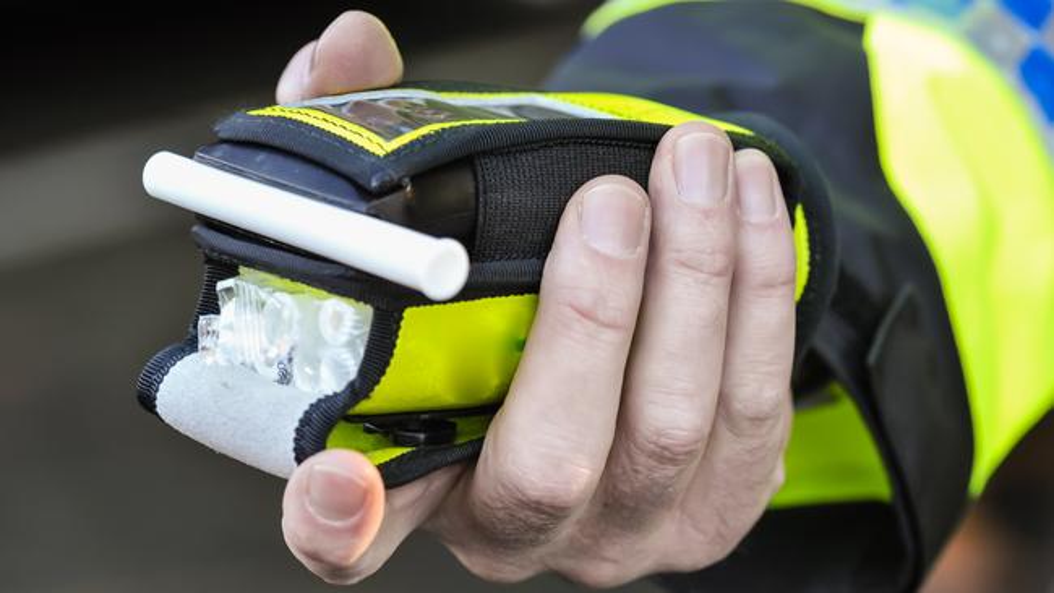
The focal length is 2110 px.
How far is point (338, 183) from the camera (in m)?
0.438
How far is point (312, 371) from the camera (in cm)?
46.3
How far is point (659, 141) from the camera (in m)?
0.493
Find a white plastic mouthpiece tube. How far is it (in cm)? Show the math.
Location: (312, 224)
Opposite edges: (143, 169), (467, 276)
Size in the image = √((467 − 143)² + (276 − 169)²) = 341 px
Real size ≈ 6.9 cm
Depth = focal length × real size ÷ size in the image = 2110 × 6.9 ÷ 341 = 42.7 cm
